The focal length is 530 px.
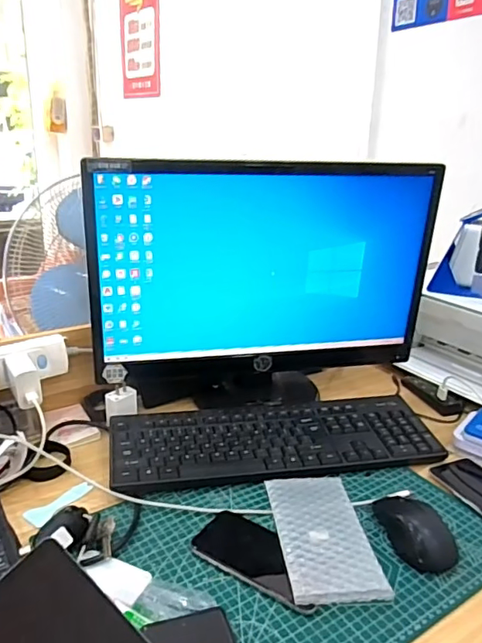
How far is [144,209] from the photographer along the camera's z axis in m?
0.678

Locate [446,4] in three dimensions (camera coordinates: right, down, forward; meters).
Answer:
(0.450, -0.697, 1.148)

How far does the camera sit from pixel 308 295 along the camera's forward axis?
0.782m

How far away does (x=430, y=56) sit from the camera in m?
1.205

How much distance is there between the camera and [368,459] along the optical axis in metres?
0.673

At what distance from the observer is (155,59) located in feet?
7.108

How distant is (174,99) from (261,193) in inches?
65.32

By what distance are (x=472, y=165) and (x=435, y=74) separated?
23.1 cm

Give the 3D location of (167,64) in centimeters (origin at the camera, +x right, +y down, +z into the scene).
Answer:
(-30.3, -105.8, 214.7)

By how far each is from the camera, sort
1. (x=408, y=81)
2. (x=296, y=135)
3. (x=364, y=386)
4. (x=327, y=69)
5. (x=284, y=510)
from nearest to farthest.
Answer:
1. (x=284, y=510)
2. (x=364, y=386)
3. (x=408, y=81)
4. (x=327, y=69)
5. (x=296, y=135)

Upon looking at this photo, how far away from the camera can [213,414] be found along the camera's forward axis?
0.739m

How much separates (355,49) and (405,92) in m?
0.213

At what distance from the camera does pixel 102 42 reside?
2.530 m

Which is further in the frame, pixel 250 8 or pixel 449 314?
pixel 250 8

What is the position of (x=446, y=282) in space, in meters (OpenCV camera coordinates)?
(0.356, -0.069, 0.916)

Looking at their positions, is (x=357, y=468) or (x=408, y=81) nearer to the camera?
(x=357, y=468)

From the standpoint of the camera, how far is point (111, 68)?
99.00 inches

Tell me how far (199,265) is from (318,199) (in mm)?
188

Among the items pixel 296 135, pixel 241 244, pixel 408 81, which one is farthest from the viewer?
pixel 296 135

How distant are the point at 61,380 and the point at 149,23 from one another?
1.915 metres

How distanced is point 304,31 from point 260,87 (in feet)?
0.908

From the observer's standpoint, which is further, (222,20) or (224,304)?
(222,20)

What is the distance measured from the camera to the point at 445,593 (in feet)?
1.669
